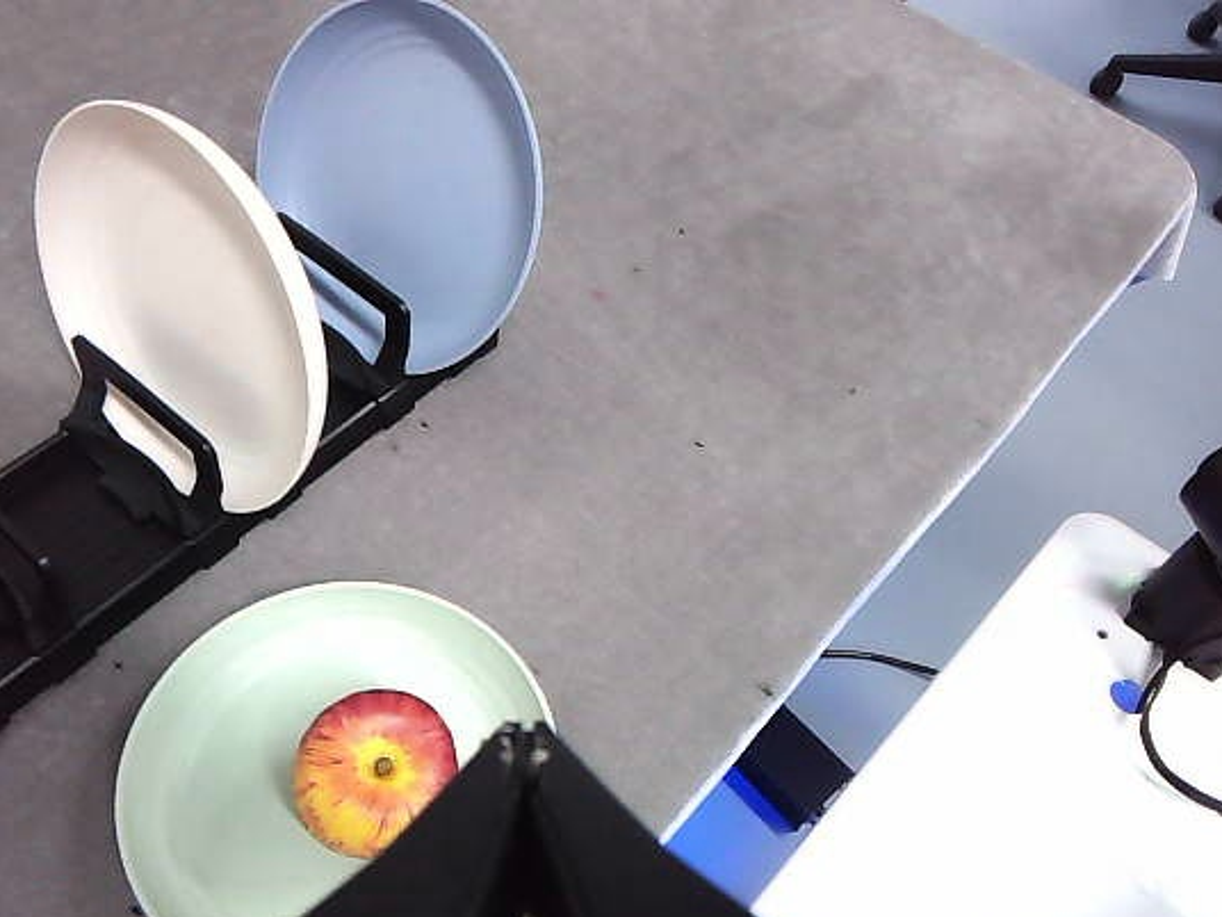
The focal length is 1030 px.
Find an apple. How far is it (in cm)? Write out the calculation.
Location: (377, 753)
Edges: (306, 826), (427, 705)
Apparent size = sqrt((427 - 306)^2 + (826 - 705)^2) = 171 px
Real size ≈ 7.2 cm
Depth = focal length * real size / apparent size = 1030 * 7.2 / 171 = 43.4 cm
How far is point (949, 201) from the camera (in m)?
0.757
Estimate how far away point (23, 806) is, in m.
0.483
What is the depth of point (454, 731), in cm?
51.1
